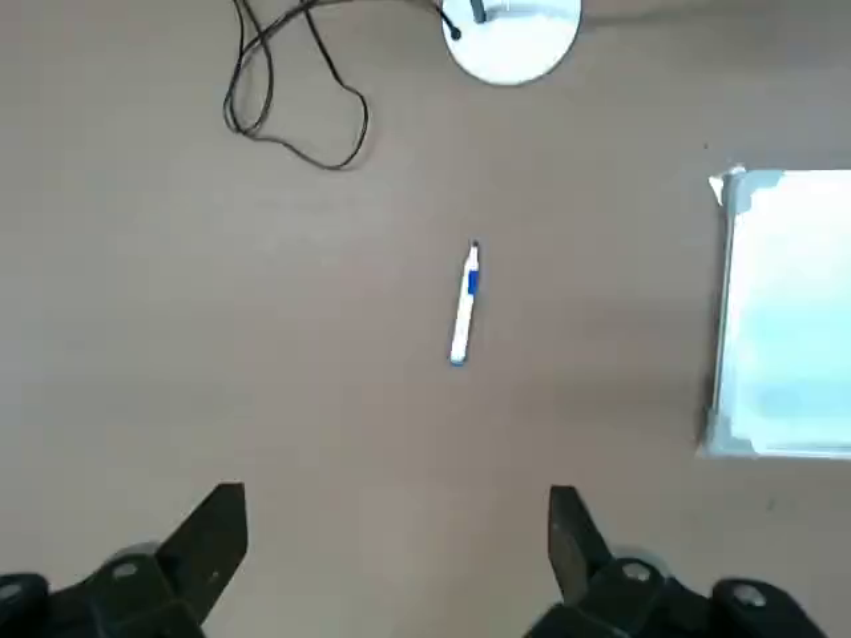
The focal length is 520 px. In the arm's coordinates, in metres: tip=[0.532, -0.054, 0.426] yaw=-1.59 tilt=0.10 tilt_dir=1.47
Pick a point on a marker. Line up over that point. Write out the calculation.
Marker: pixel (471, 266)
Spot straight below the gripper: (465, 327)
Gap right in the picture ≈ 0.007 m
Gap up in the picture ≈ 0.066 m
Picture right, in the arm's axes = (cos(yaw), sin(yaw)) = (cos(-1.59), sin(-1.59)) = (-0.019, -1.000)
Picture up, in the arm's axes = (-sin(yaw), cos(yaw)) = (1.000, -0.019)
Move = gap right * picture right + gap up * picture up = 0.007 * (-0.019, -1.000) + 0.066 * (1.000, -0.019) = (0.066, -0.008) m
New position = tip + move = (0.532, -0.054) + (0.066, -0.008) = (0.598, -0.062) m
Distance to move = sqrt(0.066^2 + (-0.008)^2) = 0.066 m
Lined up to begin with (within 0.02 m)? 0.066 >= 0.02, so no
